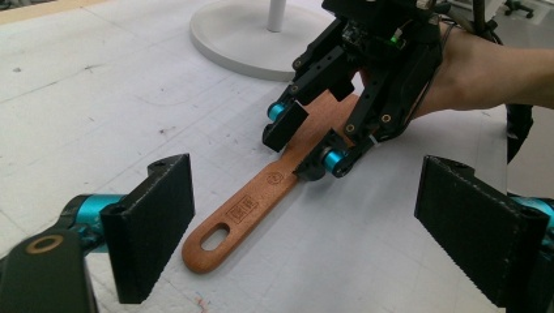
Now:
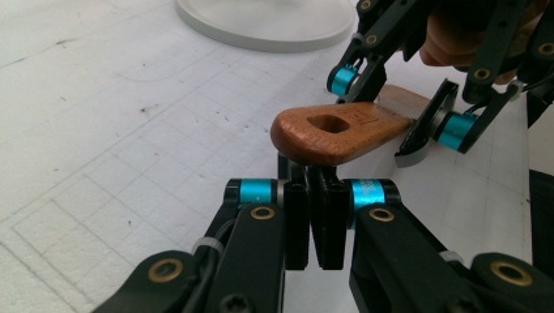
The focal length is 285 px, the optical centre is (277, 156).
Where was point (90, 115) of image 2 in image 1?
[115, 135]
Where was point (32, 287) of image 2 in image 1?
hidden
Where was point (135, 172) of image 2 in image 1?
hidden
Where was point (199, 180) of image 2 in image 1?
[211, 196]
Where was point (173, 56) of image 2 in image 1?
[188, 83]
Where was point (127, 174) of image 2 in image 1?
hidden
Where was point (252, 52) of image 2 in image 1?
[259, 81]
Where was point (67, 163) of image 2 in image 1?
[95, 178]
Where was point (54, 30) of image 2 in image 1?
[82, 56]
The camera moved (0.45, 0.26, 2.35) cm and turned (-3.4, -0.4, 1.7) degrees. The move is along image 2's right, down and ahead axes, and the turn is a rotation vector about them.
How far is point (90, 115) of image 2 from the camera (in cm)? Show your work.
Match in image 1: (115, 135)
Lens distortion: small
With the camera's turn undone = (115, 135) rotated by (3.4, 0.4, -1.7) degrees = (116, 123)
Disparity in x = 116 − 90 = 26 px
Pixels from centre = 116 − 277 = -161 px
Depth = (focal length × move right − pixels from centre × move ahead) / disparity = (285 × 0.45 − (-161) × 2.35) / 26 = (128.25 − (-378.35)) / 26 = 506.6 / 26 = 19.5 cm
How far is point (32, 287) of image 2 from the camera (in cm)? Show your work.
Match in image 1: hidden, so can't triangulate
Depth ≈ 12.4 cm
